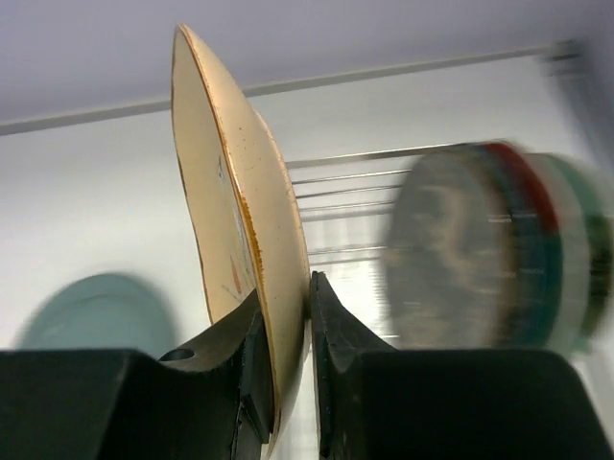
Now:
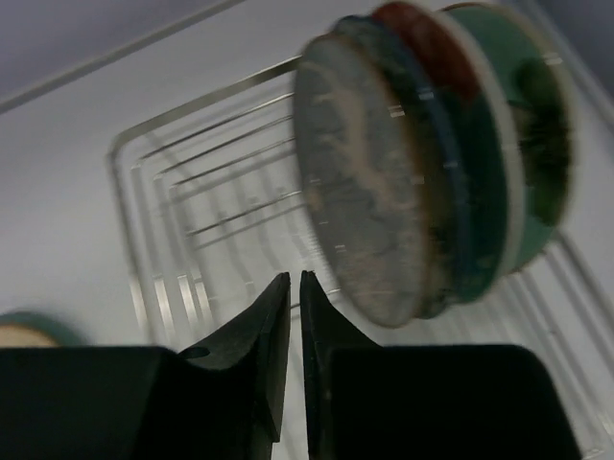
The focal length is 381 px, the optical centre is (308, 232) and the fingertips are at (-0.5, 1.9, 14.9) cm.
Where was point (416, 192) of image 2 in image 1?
[501, 284]
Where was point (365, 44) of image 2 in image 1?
[478, 166]
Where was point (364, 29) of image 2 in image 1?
[479, 155]
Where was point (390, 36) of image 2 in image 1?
[500, 166]
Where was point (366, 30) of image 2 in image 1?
[481, 156]
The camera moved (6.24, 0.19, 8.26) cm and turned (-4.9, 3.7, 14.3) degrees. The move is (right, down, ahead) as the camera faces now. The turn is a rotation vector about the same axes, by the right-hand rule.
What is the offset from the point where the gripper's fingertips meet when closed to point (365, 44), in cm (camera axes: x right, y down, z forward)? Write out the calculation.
In image 1: (478, 166)
Lens distortion: small
With the camera's turn undone = (478, 166) rotated by (4.9, -3.7, -14.3) degrees = (428, 97)
Disparity in x = 428 - 365 = 63 px
Pixels from centre = 428 - 308 = 120 px
Depth = (focal length * move right - pixels from centre * move ahead) / disparity = (381 * 6.24 - 120 * 8.26) / 63 = (2377.44 - 991.2) / 63 = 1386.24 / 63 = 22.0 cm
Right of the camera = (x - centre x) * depth / focal length = (365 - 308) * 22.0 / 381 = 3.3 cm
Down from the camera = (y - centre y) * depth / focal length = (44 - 232) * 22.0 / 381 = -10.9 cm
From the fingertips = (right, down, depth) - fingertips = (3.3, -10.9, 22.0) - (-0.5, 1.9, 14.9) = (3.8, -12.8, 7.1) cm
Would closing now pinch that exact spot? no
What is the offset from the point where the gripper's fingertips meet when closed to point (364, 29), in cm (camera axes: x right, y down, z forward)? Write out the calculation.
In image 1: (479, 155)
Lens distortion: small
With the camera's turn undone = (479, 155) rotated by (4.9, -3.7, -14.3) degrees = (426, 86)
Disparity in x = 426 - 364 = 62 px
Pixels from centre = 426 - 308 = 118 px
Depth = (focal length * move right - pixels from centre * move ahead) / disparity = (381 * 6.24 - 118 * 8.26) / 62 = (2377.44 - 974.68) / 62 = 1402.76 / 62 = 22.6 cm
Right of the camera: about 3.3 cm
Down from the camera: about -12.2 cm
From the fingertips = (right, down, depth) - fingertips = (3.3, -12.2, 22.6) - (-0.5, 1.9, 14.9) = (3.8, -14.1, 7.7) cm
Would closing now pinch that exact spot? no
